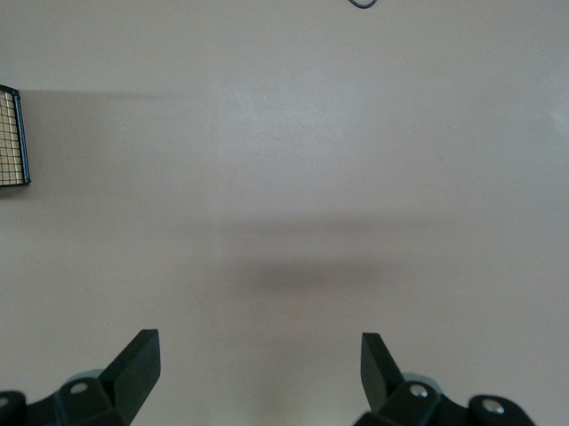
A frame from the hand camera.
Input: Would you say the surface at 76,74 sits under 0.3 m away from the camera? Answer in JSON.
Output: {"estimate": false}
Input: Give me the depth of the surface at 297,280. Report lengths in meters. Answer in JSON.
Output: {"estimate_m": 0.604}
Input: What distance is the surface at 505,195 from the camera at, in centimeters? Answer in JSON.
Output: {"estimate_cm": 57.7}
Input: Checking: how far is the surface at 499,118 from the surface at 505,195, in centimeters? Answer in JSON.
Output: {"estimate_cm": 12.9}
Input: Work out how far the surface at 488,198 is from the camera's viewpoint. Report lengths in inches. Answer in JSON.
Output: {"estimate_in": 22.7}
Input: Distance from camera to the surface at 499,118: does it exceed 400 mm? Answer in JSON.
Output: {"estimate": true}
